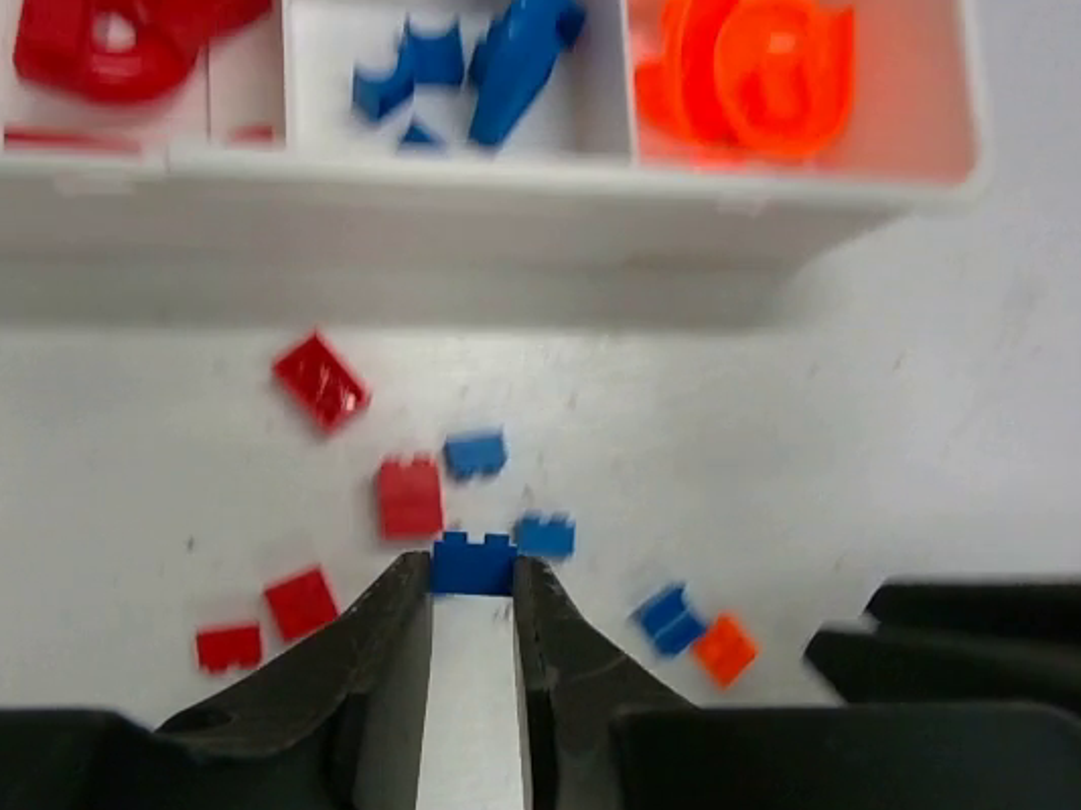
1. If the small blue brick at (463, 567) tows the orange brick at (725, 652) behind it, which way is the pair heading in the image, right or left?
Left
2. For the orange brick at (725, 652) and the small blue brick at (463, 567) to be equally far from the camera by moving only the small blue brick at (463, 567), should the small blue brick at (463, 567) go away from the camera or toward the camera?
Away from the camera
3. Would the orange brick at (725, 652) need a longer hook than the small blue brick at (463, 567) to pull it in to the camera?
Yes
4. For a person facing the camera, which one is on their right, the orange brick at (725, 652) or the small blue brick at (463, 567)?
The small blue brick
